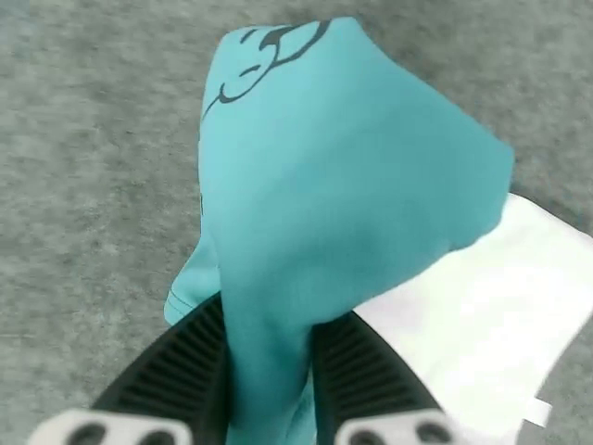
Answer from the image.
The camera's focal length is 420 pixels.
Estimate the camera's range to the point at x=467, y=371. I need it in centimeters. A rough figure will do. Answer: 25 cm
Depth reading at the point at x=146, y=176 (centimeters)? A rough figure will do. Answer: 24 cm
How far from the point at x=159, y=178 is the point at x=467, y=371 (centimeters)? A rough figure will do. Answer: 21 cm
distance from camera to the point at x=159, y=178 (centimeters)? A rough figure will do. Answer: 24 cm
Compute the norm of the vector from the point at x=68, y=170 to the flat white shirt at pixel x=492, y=307. I need it in centimeters. A rough figure will do. Answer: 26 cm
